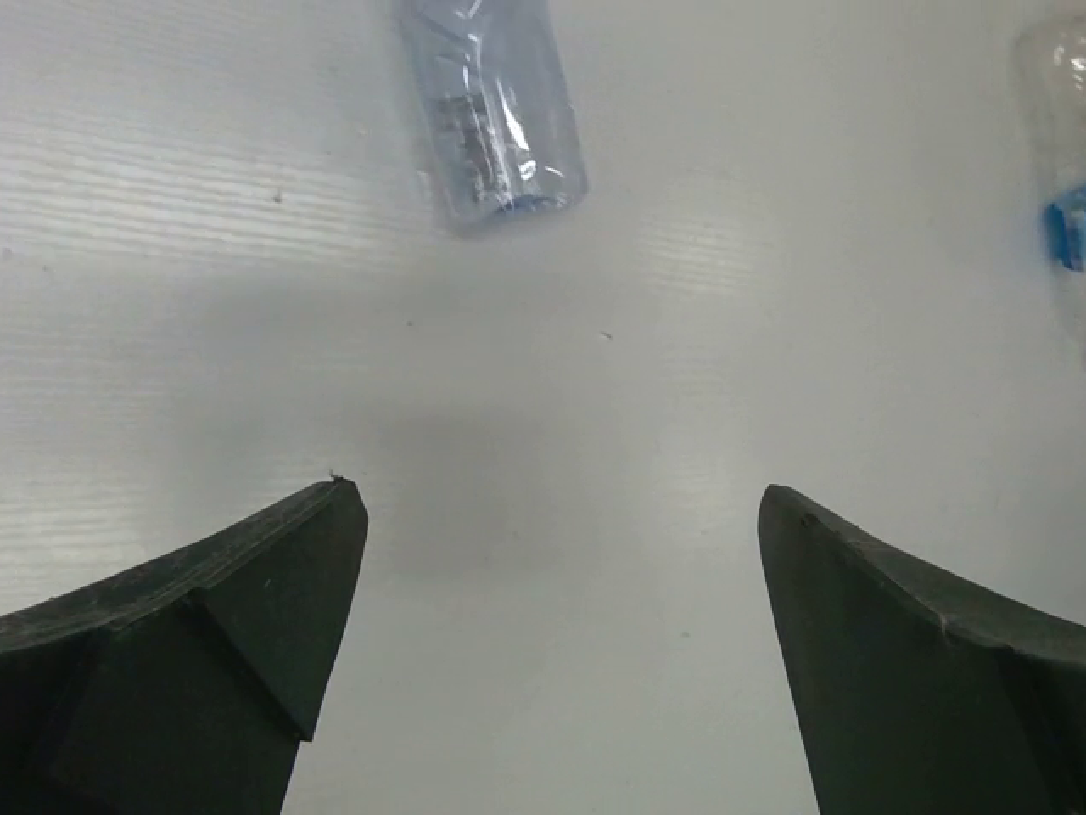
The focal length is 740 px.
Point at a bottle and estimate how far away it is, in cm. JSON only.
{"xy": [479, 41], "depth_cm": 29.9}
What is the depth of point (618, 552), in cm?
37.0
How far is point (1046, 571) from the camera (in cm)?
51.4
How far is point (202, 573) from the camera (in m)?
0.093
